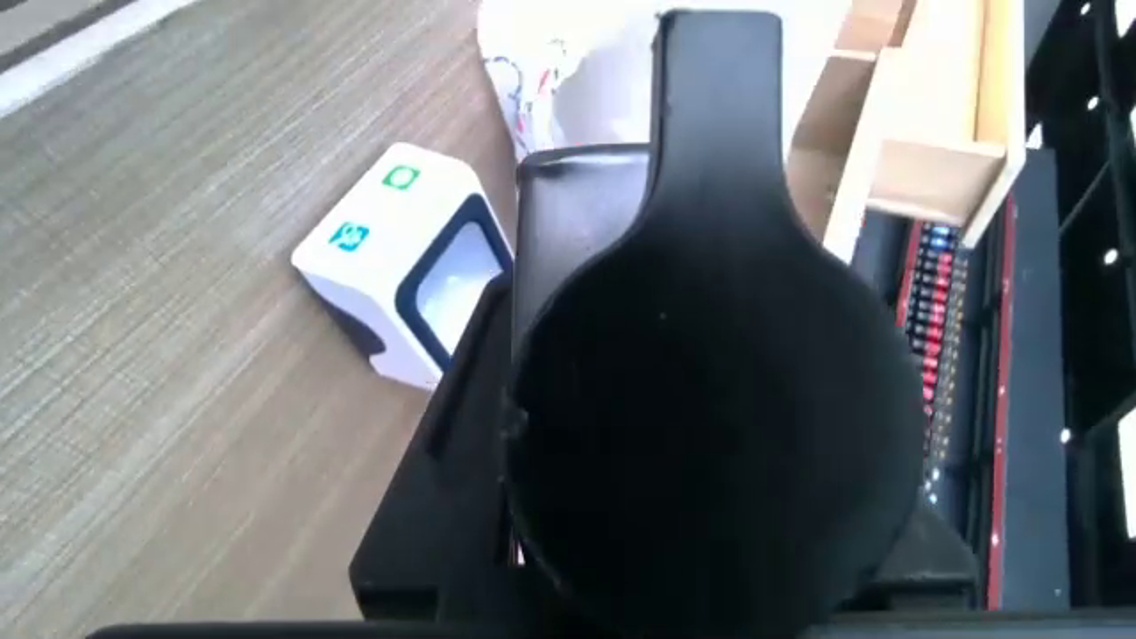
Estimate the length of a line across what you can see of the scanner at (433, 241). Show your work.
Physical size ~ 9.7 cm
Opposite edges: (360, 322), (481, 190)
Apparent size = sqrt((481 - 360)**2 + (322 - 190)**2) = 179 px
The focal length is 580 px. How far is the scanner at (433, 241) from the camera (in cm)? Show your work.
Distance from the camera = focal length * physical size / apparent size = 580 * 9.7 / 179 = 31.4 cm
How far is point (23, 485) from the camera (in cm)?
21.5
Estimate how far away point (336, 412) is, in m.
0.361
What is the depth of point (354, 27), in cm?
28.7
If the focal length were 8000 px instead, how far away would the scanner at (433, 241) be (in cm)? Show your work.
Distance from the camera = focal length * physical size / apparent size = 8000 * 9.7 / 179 = 433.5 cm
